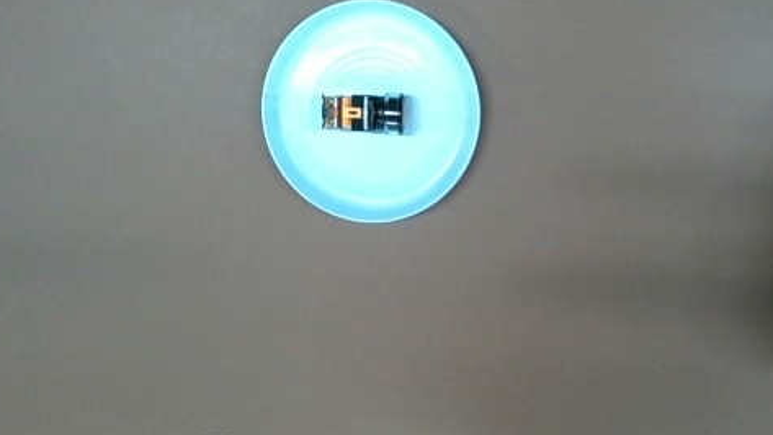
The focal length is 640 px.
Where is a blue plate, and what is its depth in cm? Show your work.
Location: (375, 48)
Endpoints: (371, 0), (371, 221)
Size in the image = 221 - 0 = 221 px
Actual size ≈ 18.5 cm
Distance = focal length × actual size / size in the image = 640 × 18.5 / 221 = 53.6 cm
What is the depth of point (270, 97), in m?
0.54
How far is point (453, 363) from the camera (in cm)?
59.6
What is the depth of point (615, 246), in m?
0.57
